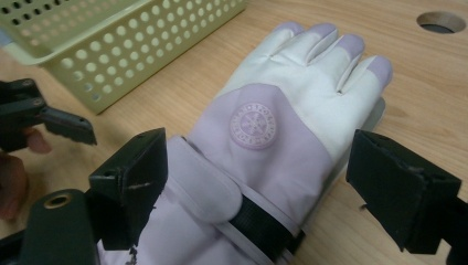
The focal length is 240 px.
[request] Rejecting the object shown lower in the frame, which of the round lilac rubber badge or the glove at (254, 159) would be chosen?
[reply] the round lilac rubber badge
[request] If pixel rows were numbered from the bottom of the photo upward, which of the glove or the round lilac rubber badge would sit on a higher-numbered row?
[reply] the round lilac rubber badge
